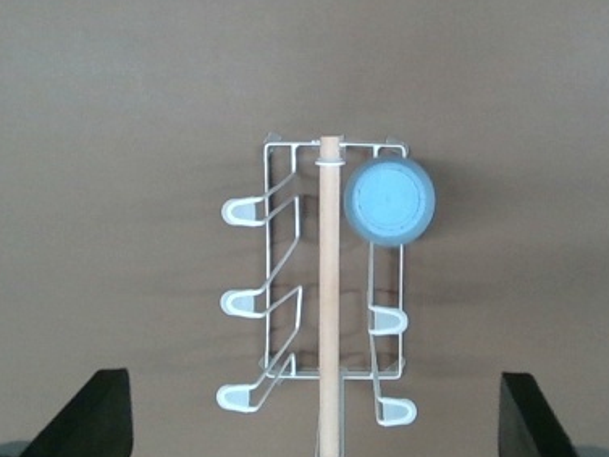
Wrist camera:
(1) Does the cup near (390, 202) lie farther from the camera than the surface at (278, 107)?
Solution: no
(2) What's the distance from my viewpoint to the surface at (322, 113)?
Solution: ~588 mm
(3) What is the depth value of the surface at (113, 307)?
Solution: ~637 mm
(4) Depth to the surface at (348, 360), please.
Solution: ~628 mm
